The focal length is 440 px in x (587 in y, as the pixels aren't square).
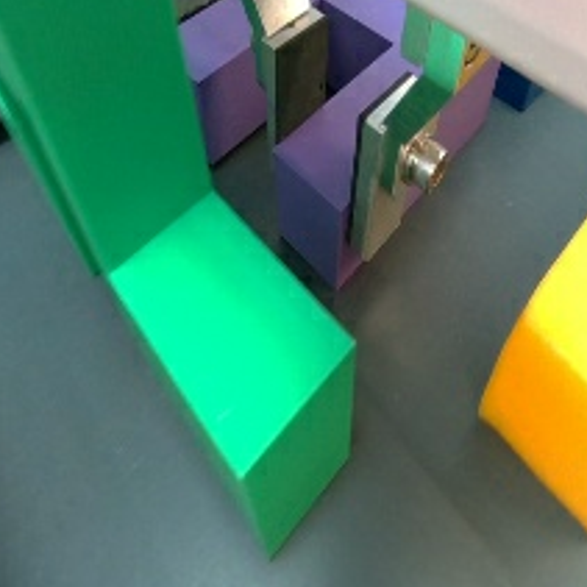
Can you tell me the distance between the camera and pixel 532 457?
115 millimetres

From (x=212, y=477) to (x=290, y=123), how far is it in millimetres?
102

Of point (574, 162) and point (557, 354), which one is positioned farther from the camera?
point (574, 162)

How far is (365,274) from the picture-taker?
154mm

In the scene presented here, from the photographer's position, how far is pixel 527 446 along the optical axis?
11.5 cm

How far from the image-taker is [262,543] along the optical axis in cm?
10.4

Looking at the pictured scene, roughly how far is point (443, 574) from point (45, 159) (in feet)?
0.463

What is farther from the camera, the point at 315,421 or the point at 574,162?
the point at 574,162

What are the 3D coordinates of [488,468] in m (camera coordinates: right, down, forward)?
(0.054, 0.036, 0.120)

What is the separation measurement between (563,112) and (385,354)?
0.424 feet

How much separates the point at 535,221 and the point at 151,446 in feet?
0.481

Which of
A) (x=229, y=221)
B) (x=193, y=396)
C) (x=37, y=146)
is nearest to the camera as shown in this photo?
(x=193, y=396)

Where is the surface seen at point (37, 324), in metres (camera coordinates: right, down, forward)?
(-0.089, 0.008, 0.153)

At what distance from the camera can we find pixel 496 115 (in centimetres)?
19.2

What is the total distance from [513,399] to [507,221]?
69 millimetres

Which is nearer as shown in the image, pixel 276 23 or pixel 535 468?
pixel 535 468

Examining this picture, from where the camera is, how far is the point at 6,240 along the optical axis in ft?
0.572

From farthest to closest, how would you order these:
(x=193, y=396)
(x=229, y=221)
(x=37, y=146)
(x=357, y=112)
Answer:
(x=357, y=112) → (x=37, y=146) → (x=229, y=221) → (x=193, y=396)

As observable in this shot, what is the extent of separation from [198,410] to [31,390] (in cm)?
8.8

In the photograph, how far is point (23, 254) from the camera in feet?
0.556

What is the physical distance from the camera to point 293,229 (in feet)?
0.546

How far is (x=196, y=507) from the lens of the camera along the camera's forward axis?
120 mm

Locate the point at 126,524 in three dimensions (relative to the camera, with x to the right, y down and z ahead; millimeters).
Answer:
(-45, 47, 119)
